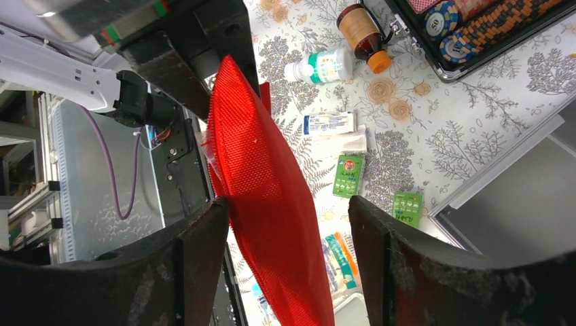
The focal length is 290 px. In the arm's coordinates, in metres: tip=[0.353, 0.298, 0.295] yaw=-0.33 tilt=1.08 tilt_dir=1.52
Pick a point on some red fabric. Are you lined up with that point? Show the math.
Red fabric: pixel (261, 183)
Where the gripper would land, going straight down: (289, 202)
Gap right in the picture ~ -0.006 m
Gap up in the picture ~ 0.008 m
Picture right, in the arm's axes = (cos(yaw), sin(yaw)) = (cos(-0.33), sin(-0.33)) = (0.946, -0.324)
Picture up, in the arm's axes = (-sin(yaw), cos(yaw)) = (0.324, 0.946)
Move = gap right * picture right + gap up * picture up = -0.006 * (0.946, -0.324) + 0.008 * (0.324, 0.946) = (-0.003, 0.010) m
New position = tip + move = (0.353, 0.298) + (-0.003, 0.010) = (0.350, 0.308) m
Length of the move = sqrt((-0.003)**2 + 0.010**2) = 0.010 m
Lined up (within 0.02 m)? 0.010 < 0.02, so yes
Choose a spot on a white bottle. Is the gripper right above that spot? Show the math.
White bottle: pixel (325, 67)
Where the gripper would land, going straight down: (289, 202)
Gap right in the picture ~ -0.070 m, after correcting for the viewing angle (in raw pixels, the point is right of the landing spot)
Gap up in the picture ~ 0.196 m
Picture right, in the arm's axes = (cos(yaw), sin(yaw)) = (cos(-0.33), sin(-0.33)) = (0.946, -0.324)
Picture up, in the arm's axes = (-sin(yaw), cos(yaw)) = (0.324, 0.946)
Move = gap right * picture right + gap up * picture up = -0.070 * (0.946, -0.324) + 0.196 * (0.324, 0.946) = (-0.003, 0.208) m
New position = tip + move = (0.353, 0.298) + (-0.003, 0.208) = (0.350, 0.506) m
Length of the move = sqrt((-0.003)**2 + 0.208**2) = 0.208 m
Lined up (within 0.02 m)? 0.208 >= 0.02, so no
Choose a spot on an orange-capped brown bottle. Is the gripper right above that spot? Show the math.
Orange-capped brown bottle: pixel (356, 26)
Where the gripper would land, going straight down: (289, 202)
Gap right in the picture ~ -0.021 m, after correcting for the viewing angle (in raw pixels, the point is right of the landing spot)
Gap up in the picture ~ 0.243 m
Picture right, in the arm's axes = (cos(yaw), sin(yaw)) = (cos(-0.33), sin(-0.33)) = (0.946, -0.324)
Picture up, in the arm's axes = (-sin(yaw), cos(yaw)) = (0.324, 0.946)
Move = gap right * picture right + gap up * picture up = -0.021 * (0.946, -0.324) + 0.243 * (0.324, 0.946) = (0.059, 0.237) m
New position = tip + move = (0.353, 0.298) + (0.059, 0.237) = (0.412, 0.535) m
Length of the move = sqrt(0.059**2 + 0.237**2) = 0.244 m
Lined up (within 0.02 m)? 0.244 >= 0.02, so no
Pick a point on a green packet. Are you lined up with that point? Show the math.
Green packet: pixel (407, 208)
Where the gripper would land, going straight down: (289, 202)
Gap right in the picture ~ 0.029 m
Gap up in the picture ~ -0.006 m
Picture right, in the arm's axes = (cos(yaw), sin(yaw)) = (cos(-0.33), sin(-0.33)) = (0.946, -0.324)
Picture up, in the arm's axes = (-sin(yaw), cos(yaw)) = (0.324, 0.946)
Move = gap right * picture right + gap up * picture up = 0.029 * (0.946, -0.324) + (-0.006) * (0.324, 0.946) = (0.025, -0.015) m
New position = tip + move = (0.353, 0.298) + (0.025, -0.015) = (0.378, 0.283) m
Length of the move = sqrt(0.025**2 + (-0.015)**2) = 0.029 m
Lined up (within 0.02 m)? 0.029 >= 0.02, so no
